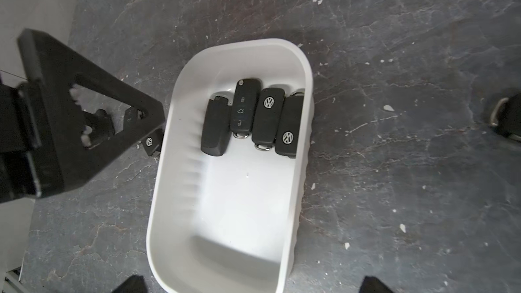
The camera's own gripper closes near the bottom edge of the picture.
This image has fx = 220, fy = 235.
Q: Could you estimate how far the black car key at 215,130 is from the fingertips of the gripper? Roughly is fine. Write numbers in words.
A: eight inches
